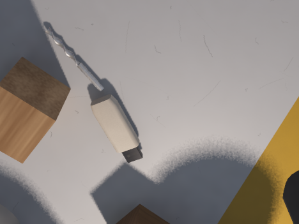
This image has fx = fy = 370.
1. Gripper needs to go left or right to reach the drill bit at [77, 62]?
left
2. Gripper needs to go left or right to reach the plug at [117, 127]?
left
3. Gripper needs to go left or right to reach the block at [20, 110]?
left
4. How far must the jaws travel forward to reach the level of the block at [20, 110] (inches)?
approx. 4in
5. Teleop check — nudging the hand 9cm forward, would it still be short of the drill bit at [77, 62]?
yep
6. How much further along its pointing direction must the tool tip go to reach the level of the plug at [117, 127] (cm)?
approx. 13cm
